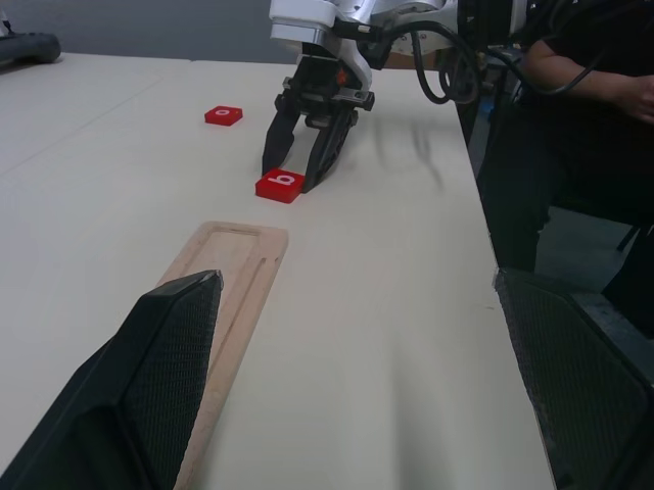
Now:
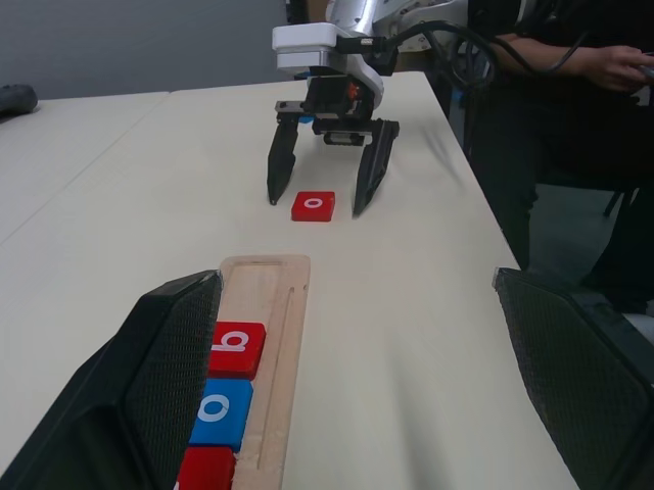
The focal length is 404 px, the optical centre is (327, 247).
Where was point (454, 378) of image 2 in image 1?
[406, 368]
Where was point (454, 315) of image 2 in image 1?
[421, 308]
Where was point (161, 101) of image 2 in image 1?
[181, 68]
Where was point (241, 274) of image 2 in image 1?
[217, 239]
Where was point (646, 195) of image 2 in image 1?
out of view
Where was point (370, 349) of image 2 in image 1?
[328, 328]
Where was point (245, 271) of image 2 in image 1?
[222, 236]
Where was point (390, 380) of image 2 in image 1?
[341, 361]
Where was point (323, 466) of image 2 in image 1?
[254, 433]
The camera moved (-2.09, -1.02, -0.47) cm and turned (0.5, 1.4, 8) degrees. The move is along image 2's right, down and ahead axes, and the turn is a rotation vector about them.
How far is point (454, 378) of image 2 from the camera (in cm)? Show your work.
In image 1: (406, 368)
Lens distortion: small
With the camera's turn undone = (406, 368) rotated by (-0.5, -1.4, -8) degrees = (412, 360)
Disparity in x = 412 - 454 = -42 px
Pixels from centre = 412 - 327 = 85 px
Depth = (focal length · move right - pixels from centre · move ahead) / disparity = (404 · (-2.09) - 85 · (-0.47)) / (-42) = (-844.36 - (-39.95)) / (-42) = -804.41 / (-42) = 19.2 cm
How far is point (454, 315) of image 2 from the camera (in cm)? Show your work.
In image 1: (421, 308)
Lens distortion: small
With the camera's turn undone = (421, 308) rotated by (-0.5, -1.4, -8) degrees = (419, 298)
Disparity in x = 419 - 454 = -35 px
Pixels from centre = 419 - 327 = 92 px
Depth = (focal length · move right - pixels from centre · move ahead) / disparity = (404 · (-2.09) - 92 · (-0.47)) / (-35) = (-844.36 - (-43.24)) / (-35) = -801.12 / (-35) = 22.9 cm
